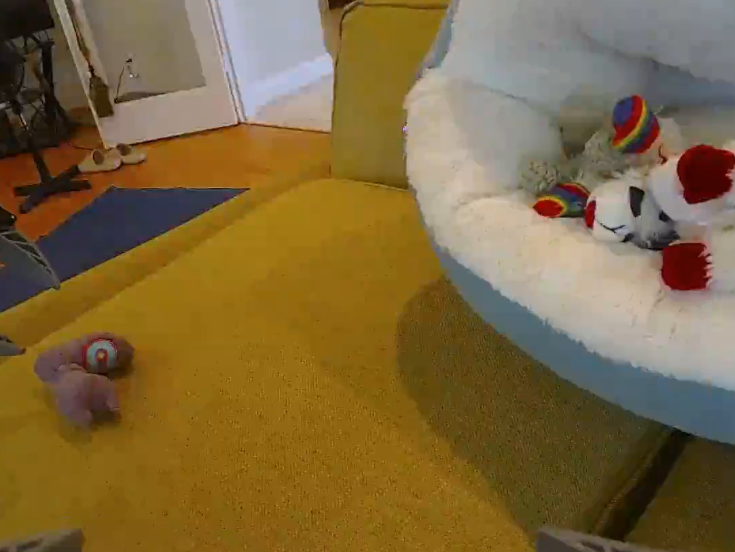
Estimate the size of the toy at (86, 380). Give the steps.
Real size ~ 7.6 cm
Edge pixels: (51, 393), (130, 365)
Apparent size = sqrt((130 - 51)**2 + (393 - 365)**2) = 84 px
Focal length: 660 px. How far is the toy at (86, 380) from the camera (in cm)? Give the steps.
Distance = focal length * real size / apparent size = 660 * 7.6 / 84 = 59.7 cm
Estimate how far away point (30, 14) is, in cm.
365.3
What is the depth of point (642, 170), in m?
0.39
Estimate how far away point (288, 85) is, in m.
3.82
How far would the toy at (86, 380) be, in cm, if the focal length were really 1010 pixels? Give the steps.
Distance = focal length * real size / apparent size = 1010 * 7.6 / 84 = 91.4 cm
